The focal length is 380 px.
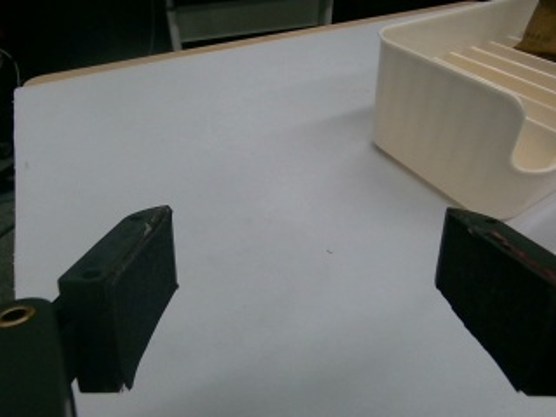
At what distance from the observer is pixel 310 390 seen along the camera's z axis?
0.180m

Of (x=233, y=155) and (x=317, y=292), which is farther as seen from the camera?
(x=233, y=155)

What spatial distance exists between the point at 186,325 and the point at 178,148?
17.1cm

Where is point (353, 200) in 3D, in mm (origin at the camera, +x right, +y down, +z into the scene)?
(56, -6, 279)

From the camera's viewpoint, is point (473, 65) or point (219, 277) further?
point (473, 65)

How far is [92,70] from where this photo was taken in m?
0.444

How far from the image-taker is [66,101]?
382 millimetres

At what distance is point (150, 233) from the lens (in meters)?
0.083

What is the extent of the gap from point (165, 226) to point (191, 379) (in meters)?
0.122

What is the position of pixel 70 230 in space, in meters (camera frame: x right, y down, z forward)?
(-0.141, 0.015, 0.252)

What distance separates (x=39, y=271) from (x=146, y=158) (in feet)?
0.403

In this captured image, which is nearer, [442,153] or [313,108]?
[442,153]

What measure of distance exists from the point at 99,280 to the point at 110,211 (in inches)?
8.70

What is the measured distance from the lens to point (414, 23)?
0.937 ft

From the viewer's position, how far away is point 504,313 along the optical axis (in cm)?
8.1

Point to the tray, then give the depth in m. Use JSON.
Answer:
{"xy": [443, 113], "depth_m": 0.247}

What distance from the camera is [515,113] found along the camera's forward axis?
20.8 cm

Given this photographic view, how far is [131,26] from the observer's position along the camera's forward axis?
1.580 m
